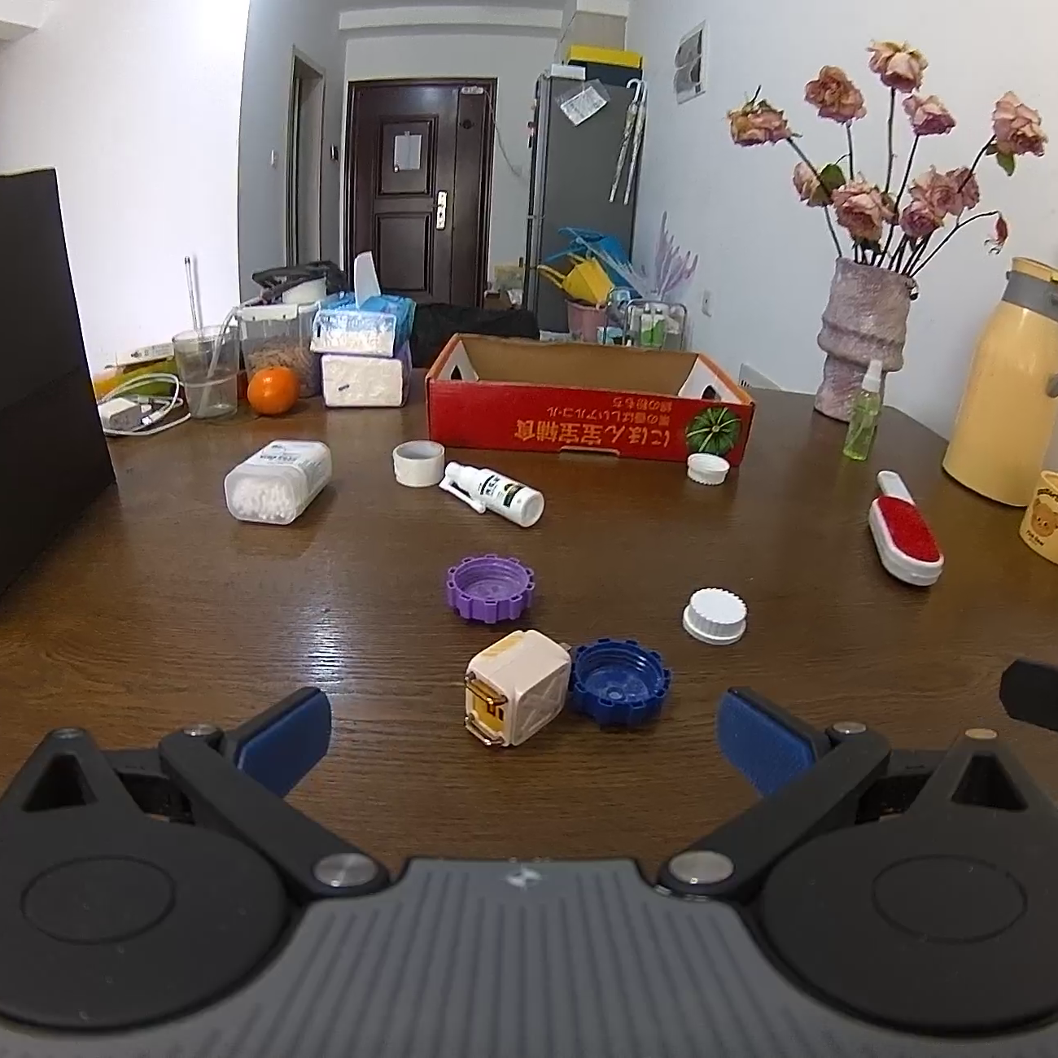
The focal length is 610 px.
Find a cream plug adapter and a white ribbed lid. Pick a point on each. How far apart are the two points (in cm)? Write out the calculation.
Cream plug adapter: at (518, 690), depth: about 26.6 cm
White ribbed lid: at (714, 615), depth: about 35.9 cm
Difference across the image: about 12.1 cm
Depth difference = 35.9 - 26.6 = 9.3 cm
Straight-line distance = sqrt(difference across the image^2 + depth difference^2) = sqrt(12.1^2 + 9.3^2) = 15.3 cm
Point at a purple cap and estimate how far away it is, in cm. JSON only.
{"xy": [489, 588], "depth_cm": 38.1}
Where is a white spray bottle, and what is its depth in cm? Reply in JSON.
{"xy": [497, 493], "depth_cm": 46.7}
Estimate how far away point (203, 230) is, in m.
2.296
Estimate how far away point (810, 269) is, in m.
1.319
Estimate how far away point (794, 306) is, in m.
1.420
